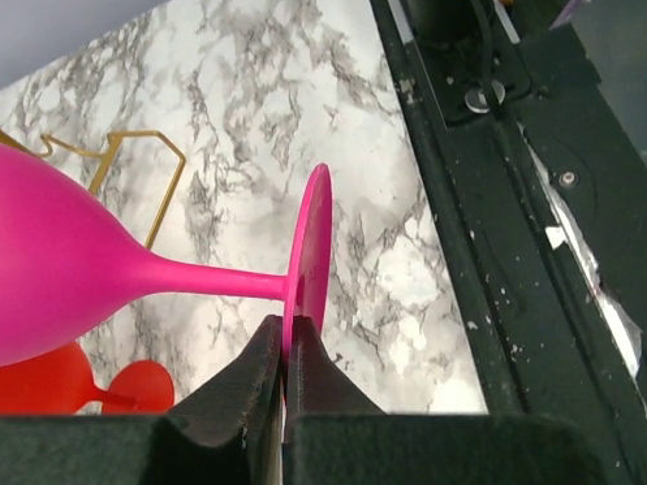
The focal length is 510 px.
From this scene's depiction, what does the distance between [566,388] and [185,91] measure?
47.5cm

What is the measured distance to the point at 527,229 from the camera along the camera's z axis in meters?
0.359

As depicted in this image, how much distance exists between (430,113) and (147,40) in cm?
40.2

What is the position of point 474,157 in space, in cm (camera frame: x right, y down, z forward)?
(11.6, -6.5, 39.9)

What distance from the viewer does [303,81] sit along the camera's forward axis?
1.659 ft

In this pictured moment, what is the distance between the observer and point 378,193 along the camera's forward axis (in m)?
0.418

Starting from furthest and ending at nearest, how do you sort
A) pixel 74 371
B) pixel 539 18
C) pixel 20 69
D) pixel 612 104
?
pixel 20 69 > pixel 539 18 > pixel 612 104 > pixel 74 371

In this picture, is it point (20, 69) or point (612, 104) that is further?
point (20, 69)

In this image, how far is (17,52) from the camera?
0.734 meters

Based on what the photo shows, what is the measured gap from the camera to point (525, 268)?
0.349 metres

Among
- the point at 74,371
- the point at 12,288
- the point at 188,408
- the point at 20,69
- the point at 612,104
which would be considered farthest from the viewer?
the point at 20,69

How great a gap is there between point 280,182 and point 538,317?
0.801 feet

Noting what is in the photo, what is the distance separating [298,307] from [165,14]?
62.8cm

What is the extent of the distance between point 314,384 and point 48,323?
0.316 feet

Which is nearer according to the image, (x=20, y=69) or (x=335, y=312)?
(x=335, y=312)

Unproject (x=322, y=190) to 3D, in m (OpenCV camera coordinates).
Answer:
(0.000, -0.016, 0.158)

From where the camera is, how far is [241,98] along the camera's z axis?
530 millimetres

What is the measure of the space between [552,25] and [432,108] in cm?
11.3

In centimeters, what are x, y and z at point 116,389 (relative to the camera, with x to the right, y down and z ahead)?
(-17.9, 12.7, 43.2)

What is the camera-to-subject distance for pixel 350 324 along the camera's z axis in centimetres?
37.8

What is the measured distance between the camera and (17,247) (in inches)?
5.47

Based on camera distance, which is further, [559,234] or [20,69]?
[20,69]

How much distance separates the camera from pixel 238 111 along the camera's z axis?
0.523 meters
